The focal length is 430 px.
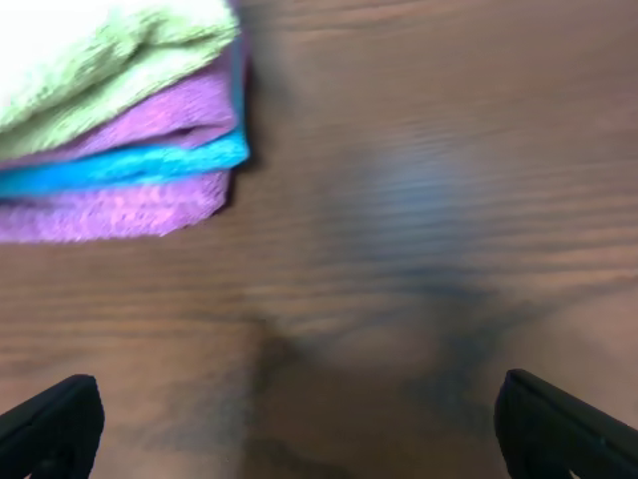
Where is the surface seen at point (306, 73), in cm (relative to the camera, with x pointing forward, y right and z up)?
(25.7, -0.8, 9.9)

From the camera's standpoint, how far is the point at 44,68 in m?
0.14

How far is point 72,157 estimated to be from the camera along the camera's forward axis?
0.565 ft

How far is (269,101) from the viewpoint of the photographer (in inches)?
9.86

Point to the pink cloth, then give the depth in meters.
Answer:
(101, 206), 0.212 meters

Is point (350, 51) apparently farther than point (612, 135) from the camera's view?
Yes

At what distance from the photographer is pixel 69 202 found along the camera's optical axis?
21.2 centimetres

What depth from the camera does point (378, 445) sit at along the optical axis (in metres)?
0.16

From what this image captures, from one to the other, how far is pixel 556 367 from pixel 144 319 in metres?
0.17

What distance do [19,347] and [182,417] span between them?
0.09 metres

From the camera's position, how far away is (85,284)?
0.21m

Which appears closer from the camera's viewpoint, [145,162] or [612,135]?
[145,162]

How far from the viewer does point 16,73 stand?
0.13 metres

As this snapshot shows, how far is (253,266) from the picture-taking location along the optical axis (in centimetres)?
20.2

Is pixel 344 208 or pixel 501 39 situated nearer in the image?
pixel 344 208

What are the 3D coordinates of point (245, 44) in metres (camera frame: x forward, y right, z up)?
(0.276, -0.048, 0.126)

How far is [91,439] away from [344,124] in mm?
189

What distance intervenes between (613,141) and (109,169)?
9.17 inches
